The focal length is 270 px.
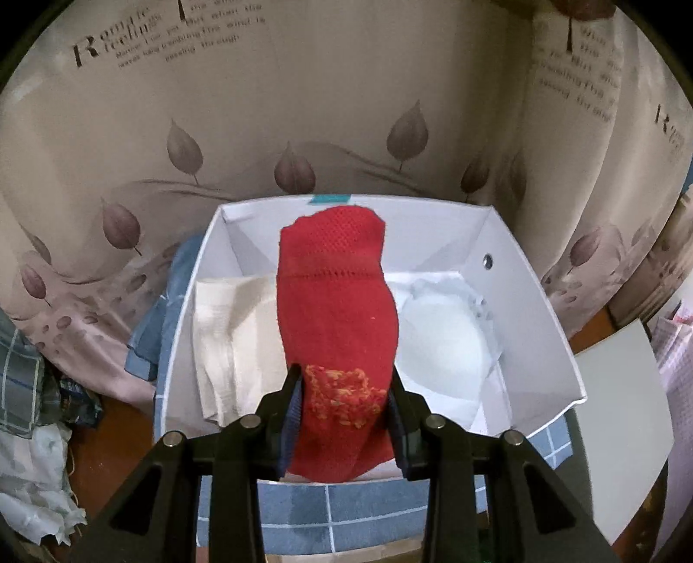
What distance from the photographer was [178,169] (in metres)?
0.284

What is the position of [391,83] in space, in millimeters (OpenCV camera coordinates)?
(53, -230, 214)

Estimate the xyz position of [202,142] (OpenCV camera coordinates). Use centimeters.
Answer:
(-17.5, -19.5, 26.1)

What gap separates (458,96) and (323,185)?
22.4 cm

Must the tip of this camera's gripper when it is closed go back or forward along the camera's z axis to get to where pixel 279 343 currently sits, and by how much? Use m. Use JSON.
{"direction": "forward", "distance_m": 0.049}

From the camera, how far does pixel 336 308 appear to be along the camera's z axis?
0.327 ft

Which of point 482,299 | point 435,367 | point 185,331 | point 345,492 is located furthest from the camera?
point 482,299

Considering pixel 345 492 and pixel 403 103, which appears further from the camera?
pixel 403 103

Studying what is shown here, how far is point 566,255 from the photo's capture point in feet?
1.046

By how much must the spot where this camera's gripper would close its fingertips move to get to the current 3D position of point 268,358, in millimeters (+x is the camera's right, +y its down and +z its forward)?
(-50, 7, 43)

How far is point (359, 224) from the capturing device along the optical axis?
105mm

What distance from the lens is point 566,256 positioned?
12.61 inches

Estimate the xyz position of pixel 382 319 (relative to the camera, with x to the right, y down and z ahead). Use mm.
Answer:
(16, 8, 102)

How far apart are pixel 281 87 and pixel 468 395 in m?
0.366

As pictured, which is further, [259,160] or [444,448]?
[259,160]

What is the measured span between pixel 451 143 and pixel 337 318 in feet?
1.061

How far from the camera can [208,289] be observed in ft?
0.521

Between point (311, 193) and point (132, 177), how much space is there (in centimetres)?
27.2

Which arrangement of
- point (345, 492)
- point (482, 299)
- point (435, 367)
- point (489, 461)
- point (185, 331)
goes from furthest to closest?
point (482, 299) > point (435, 367) > point (345, 492) > point (185, 331) > point (489, 461)

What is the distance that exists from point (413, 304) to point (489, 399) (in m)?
0.134

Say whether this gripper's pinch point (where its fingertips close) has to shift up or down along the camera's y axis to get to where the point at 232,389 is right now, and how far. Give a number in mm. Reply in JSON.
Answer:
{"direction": "down", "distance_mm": 28}

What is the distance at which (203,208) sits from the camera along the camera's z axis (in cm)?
35.6

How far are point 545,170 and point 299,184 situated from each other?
1.033 ft

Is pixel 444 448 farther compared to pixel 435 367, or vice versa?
pixel 435 367

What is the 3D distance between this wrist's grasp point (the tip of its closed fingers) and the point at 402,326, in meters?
0.144

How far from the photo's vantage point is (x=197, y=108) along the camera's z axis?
0.714 ft

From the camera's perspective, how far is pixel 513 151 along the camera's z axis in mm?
251
